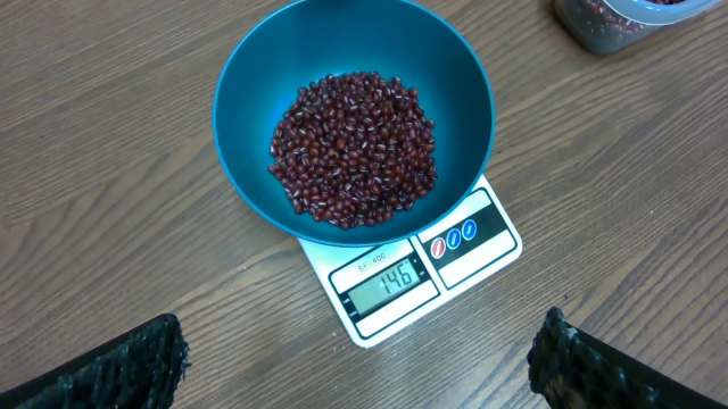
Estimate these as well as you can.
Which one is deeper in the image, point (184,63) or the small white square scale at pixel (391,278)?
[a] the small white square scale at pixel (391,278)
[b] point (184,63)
b
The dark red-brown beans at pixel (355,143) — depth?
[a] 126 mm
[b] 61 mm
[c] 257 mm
c
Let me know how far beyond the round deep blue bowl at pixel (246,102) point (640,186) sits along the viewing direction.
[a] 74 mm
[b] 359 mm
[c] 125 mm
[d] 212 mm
a
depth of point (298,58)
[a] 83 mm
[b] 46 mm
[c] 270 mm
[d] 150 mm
c
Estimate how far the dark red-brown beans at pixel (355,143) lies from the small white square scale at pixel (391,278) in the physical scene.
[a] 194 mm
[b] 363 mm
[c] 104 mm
c
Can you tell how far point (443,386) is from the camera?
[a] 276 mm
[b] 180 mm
a
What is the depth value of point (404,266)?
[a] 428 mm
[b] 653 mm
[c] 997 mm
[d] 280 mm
d
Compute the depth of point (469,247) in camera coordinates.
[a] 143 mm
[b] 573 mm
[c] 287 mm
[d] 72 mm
c
